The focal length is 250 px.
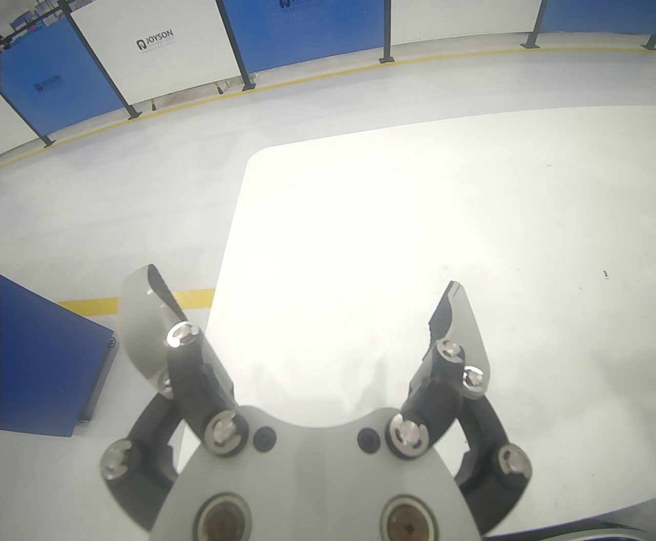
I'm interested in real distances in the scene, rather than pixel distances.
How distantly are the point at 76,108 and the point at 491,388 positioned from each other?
181.67 inches

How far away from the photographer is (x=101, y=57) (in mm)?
2321

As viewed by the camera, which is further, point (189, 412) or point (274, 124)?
point (274, 124)

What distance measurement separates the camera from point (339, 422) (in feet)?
0.760

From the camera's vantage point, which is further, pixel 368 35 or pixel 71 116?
pixel 71 116

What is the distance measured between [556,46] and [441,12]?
132.2 cm

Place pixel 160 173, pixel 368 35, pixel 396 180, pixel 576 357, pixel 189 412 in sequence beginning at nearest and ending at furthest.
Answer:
pixel 189 412
pixel 576 357
pixel 396 180
pixel 160 173
pixel 368 35

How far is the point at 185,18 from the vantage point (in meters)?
2.071

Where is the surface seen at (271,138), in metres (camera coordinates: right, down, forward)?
(-0.393, -1.110, 2.030)

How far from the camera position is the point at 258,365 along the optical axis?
279 mm

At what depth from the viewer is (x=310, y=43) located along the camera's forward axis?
7.890 feet

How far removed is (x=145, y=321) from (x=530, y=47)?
3915mm

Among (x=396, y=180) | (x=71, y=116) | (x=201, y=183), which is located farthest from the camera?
(x=71, y=116)

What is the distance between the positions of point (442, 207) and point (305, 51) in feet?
10.041

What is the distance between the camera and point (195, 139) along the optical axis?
2.283m

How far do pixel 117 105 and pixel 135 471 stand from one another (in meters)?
4.228

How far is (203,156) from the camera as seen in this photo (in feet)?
6.770

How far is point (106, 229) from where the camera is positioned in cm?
171.4

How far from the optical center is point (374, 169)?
0.455 meters

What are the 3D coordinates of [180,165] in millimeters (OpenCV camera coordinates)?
(-1184, -902, 2055)

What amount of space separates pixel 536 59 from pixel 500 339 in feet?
11.161

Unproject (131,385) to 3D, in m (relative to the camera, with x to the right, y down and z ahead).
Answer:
(-0.802, 0.491, 1.008)

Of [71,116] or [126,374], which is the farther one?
[71,116]
